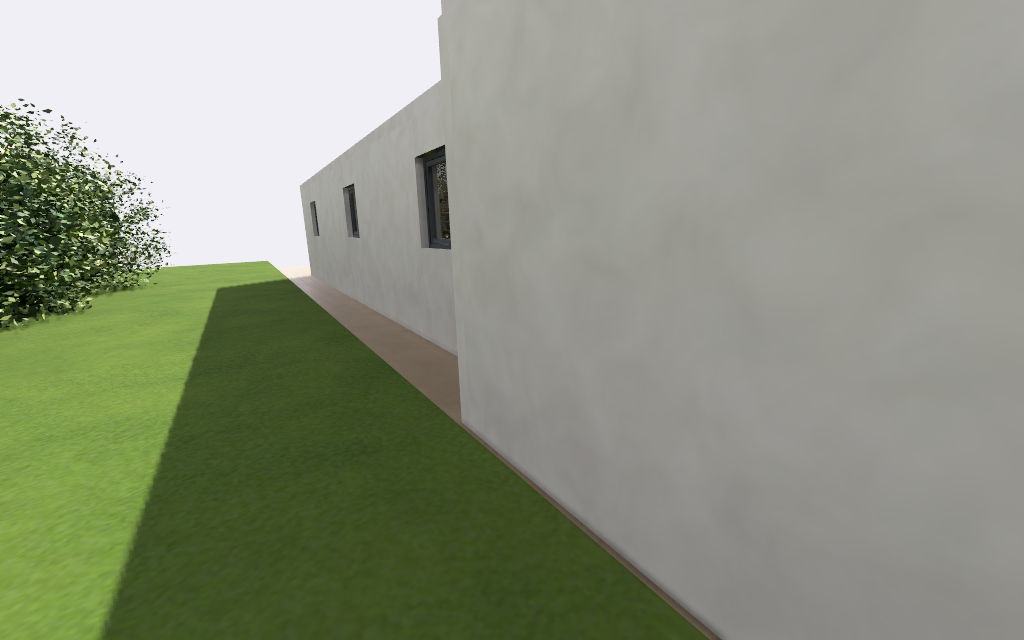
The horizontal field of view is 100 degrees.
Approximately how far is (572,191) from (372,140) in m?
5.050

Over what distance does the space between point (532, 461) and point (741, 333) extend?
1.335 meters

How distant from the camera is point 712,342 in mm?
1236

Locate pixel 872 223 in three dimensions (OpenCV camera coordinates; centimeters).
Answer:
(73.9, -19.8, 88.8)

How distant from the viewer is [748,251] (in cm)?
111.3

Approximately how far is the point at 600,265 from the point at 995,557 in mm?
1157

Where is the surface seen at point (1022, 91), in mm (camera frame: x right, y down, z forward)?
(825, -369, 700)

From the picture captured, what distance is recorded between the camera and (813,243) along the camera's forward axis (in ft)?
3.230

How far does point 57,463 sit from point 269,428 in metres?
1.108

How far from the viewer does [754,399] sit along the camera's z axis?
1.154 metres

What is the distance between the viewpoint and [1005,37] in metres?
0.707

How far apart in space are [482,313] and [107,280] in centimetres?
1381.6

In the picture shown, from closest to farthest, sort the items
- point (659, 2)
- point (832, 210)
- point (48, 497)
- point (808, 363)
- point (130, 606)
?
point (832, 210)
point (808, 363)
point (659, 2)
point (130, 606)
point (48, 497)

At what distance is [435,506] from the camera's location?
2.043 meters

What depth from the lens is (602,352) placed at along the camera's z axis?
1634mm

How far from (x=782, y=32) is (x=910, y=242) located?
0.542 metres

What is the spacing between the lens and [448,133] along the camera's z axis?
247.6 centimetres

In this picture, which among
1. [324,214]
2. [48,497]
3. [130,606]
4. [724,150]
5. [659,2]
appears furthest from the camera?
[324,214]

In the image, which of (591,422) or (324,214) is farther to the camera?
(324,214)

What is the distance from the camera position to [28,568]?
68.42 inches

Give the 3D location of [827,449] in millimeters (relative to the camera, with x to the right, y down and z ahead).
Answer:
(743, 305, 1020)

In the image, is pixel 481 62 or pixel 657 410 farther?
pixel 481 62

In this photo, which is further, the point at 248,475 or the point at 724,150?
the point at 248,475
